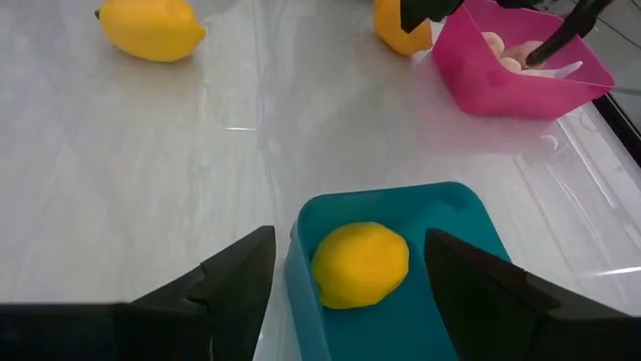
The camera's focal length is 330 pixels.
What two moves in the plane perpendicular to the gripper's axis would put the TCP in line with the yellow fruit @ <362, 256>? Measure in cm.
right: 1.1 / down: 4.6

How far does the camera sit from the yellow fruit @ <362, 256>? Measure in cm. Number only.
18.0

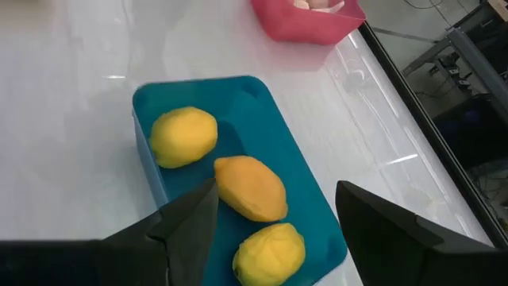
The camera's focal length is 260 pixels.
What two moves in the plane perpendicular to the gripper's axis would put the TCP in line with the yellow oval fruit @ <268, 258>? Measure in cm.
left: 0.1 / down: 9.8

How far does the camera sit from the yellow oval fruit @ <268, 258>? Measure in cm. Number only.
20.0

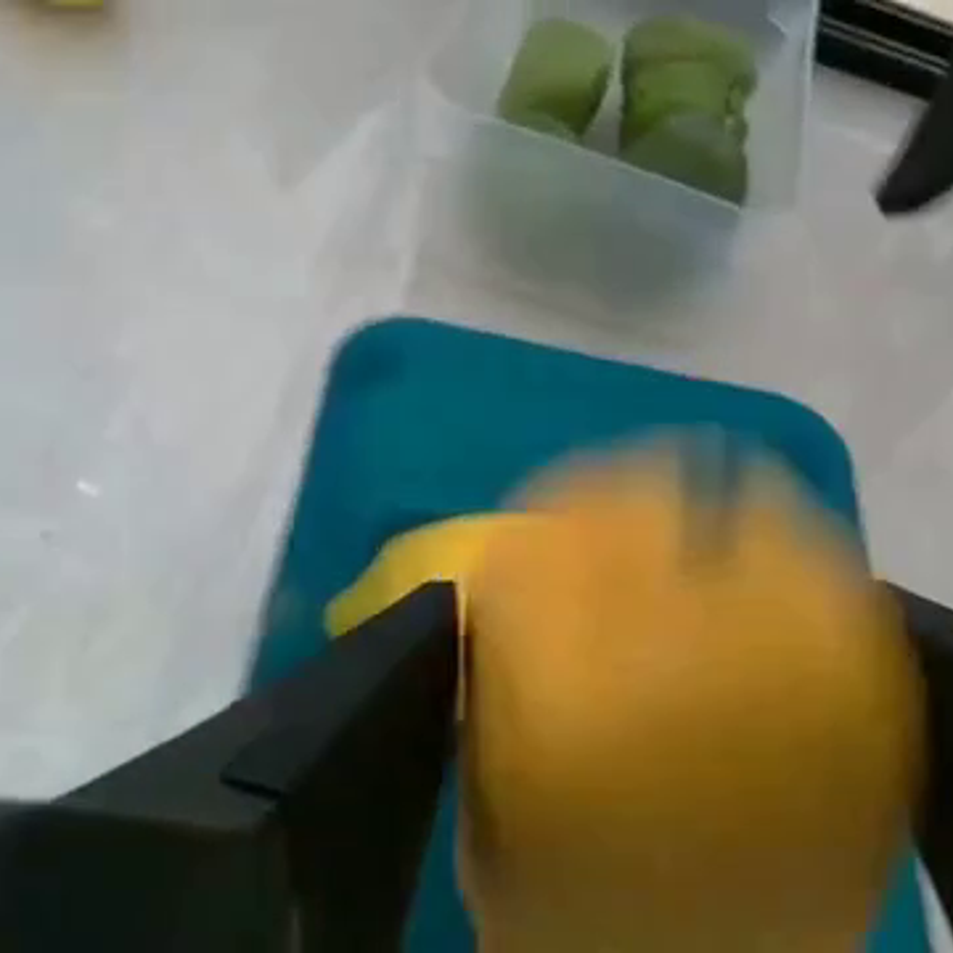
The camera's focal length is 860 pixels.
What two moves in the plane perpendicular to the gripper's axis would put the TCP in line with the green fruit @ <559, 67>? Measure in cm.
left: 1.8 / up: 9.8

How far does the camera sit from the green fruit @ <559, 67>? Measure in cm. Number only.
35.6

